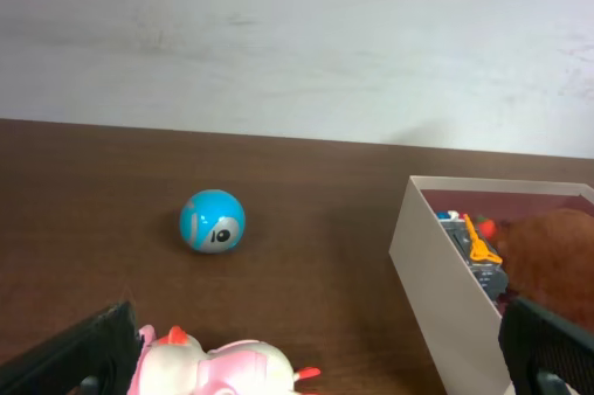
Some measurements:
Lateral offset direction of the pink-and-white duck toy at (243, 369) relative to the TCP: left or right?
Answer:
It's left for the pink-and-white duck toy at (243, 369).
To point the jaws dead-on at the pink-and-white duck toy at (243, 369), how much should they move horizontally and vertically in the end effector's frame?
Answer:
The gripper should go 0.044 m left and 0.112 m down.
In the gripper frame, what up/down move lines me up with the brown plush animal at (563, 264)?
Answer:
The up/down offset of the brown plush animal at (563, 264) from the tool axis, in the tool frame, is 0.126 m down.
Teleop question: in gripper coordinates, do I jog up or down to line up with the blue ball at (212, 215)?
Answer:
In the gripper's frame, the vertical direction toward the blue ball at (212, 215) is down.
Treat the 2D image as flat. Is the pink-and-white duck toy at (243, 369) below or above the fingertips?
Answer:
The pink-and-white duck toy at (243, 369) appears below the fingertips in the 2D image.
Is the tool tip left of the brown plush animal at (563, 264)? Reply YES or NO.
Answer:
YES
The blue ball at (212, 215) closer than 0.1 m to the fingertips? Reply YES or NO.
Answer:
NO
